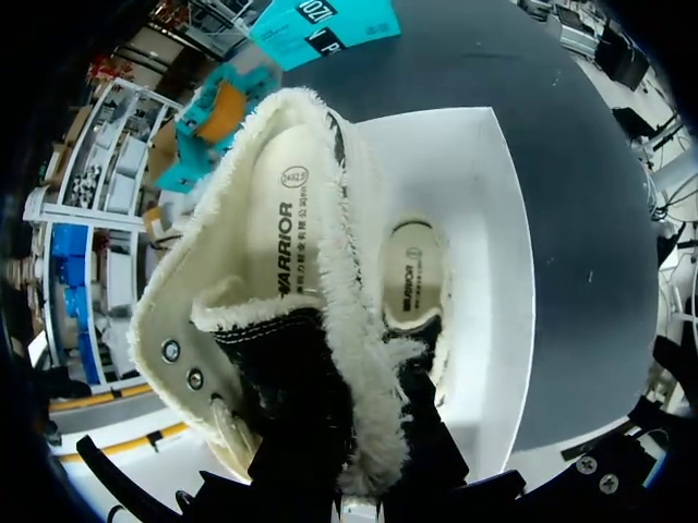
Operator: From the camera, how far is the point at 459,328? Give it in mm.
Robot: 249 mm.
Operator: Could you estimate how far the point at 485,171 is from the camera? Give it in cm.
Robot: 21.1 cm.
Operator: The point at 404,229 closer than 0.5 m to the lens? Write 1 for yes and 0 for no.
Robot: 1
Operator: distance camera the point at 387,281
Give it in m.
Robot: 0.254 m.
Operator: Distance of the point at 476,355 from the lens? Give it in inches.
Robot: 9.4 in.
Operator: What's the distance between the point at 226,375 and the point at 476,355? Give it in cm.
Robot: 26.4 cm.
